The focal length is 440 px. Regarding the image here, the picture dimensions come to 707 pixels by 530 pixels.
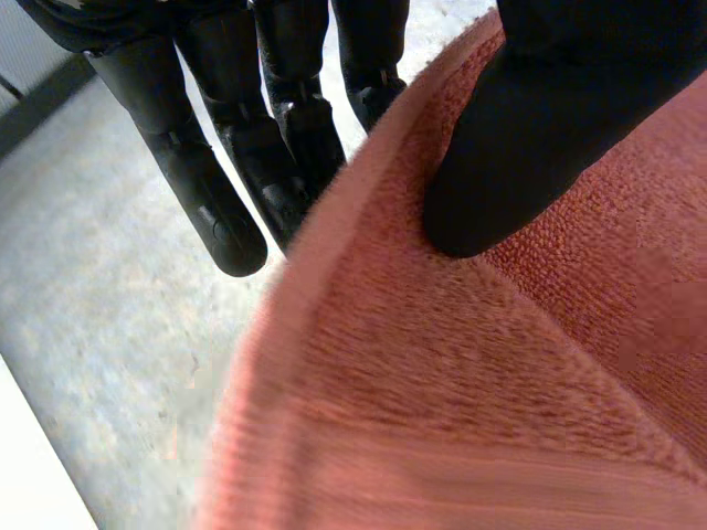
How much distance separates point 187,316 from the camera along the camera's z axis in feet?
2.235

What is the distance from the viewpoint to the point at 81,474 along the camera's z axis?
607mm

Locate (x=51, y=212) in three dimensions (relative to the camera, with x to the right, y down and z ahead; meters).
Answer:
(-0.650, -0.121, 0.922)

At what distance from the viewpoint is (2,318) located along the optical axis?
2.644 ft

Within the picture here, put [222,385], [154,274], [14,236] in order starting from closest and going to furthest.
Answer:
[222,385]
[154,274]
[14,236]

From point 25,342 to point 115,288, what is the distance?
7.36 inches

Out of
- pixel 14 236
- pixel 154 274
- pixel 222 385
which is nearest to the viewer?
pixel 222 385

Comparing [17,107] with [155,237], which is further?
[17,107]

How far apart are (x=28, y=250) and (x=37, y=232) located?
4.3cm

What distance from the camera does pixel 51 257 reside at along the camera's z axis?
2.791ft

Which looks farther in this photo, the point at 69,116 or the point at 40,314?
the point at 69,116

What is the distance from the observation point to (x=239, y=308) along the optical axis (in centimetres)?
65.8

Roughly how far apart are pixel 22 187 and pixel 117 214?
14.03 inches

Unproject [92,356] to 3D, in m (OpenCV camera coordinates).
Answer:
(-0.427, 0.142, 0.700)

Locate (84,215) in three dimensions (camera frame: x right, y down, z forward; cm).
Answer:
(-55.2, -10.8, 87.9)

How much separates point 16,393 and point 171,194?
42.0 cm

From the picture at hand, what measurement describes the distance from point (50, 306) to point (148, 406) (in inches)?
13.07

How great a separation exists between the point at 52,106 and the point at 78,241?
501mm

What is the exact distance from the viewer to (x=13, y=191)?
1.008 metres

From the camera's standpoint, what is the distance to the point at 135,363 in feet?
2.191

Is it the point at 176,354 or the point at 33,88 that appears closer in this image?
the point at 176,354

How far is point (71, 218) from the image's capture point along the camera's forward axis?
0.891 m

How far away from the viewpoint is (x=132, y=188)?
34.39 inches
